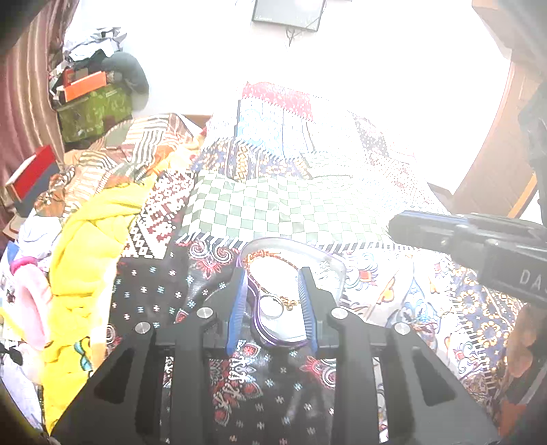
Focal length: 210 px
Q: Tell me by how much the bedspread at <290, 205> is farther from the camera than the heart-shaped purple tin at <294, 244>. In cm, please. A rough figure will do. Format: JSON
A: {"result_cm": 6}
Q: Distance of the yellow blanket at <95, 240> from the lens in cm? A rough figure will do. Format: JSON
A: {"result_cm": 22}
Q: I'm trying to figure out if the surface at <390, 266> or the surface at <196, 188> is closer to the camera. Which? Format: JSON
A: {"result": "surface at <390, 266>"}
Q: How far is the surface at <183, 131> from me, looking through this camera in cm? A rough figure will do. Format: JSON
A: {"result_cm": 75}
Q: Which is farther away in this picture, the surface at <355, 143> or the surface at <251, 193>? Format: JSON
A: {"result": "surface at <355, 143>"}
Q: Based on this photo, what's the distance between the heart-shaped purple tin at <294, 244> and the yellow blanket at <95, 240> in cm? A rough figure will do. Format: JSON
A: {"result_cm": 27}
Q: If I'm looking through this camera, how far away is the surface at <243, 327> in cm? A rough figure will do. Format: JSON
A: {"result_cm": 16}
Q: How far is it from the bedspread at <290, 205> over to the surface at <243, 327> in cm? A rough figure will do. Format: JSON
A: {"result_cm": 16}
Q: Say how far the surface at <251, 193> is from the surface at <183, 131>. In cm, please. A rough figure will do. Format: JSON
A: {"result_cm": 69}
